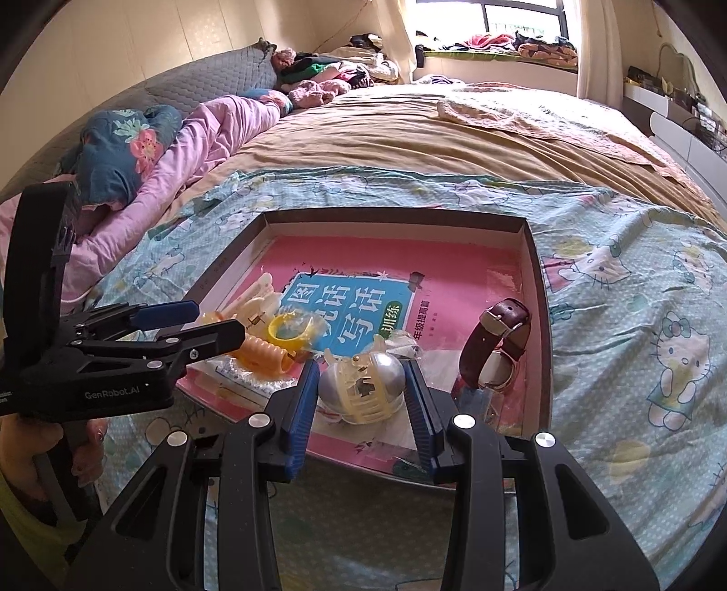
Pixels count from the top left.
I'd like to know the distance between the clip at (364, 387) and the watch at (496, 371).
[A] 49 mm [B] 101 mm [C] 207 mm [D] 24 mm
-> [B]
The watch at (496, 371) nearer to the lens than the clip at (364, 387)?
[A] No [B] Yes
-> [A]
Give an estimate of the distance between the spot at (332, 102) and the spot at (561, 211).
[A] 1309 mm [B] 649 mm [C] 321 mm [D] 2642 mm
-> [A]
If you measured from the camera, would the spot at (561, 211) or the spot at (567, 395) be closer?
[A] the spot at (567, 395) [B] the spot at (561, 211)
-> [A]
